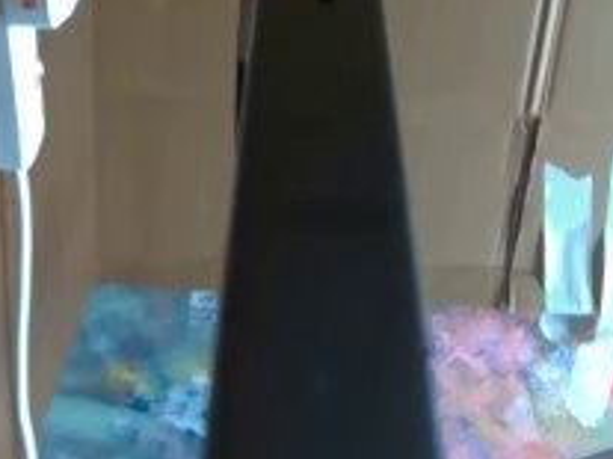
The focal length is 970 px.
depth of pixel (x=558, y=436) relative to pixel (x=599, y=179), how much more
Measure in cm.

16.2 cm.

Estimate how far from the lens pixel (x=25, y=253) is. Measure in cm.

63.7 cm.

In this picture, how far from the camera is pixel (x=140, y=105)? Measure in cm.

96.4 cm.

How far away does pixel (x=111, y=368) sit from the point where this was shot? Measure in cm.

112.8 cm.

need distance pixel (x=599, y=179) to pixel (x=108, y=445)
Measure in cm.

65.3 cm.

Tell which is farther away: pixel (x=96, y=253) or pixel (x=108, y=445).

Pixel (x=108, y=445).

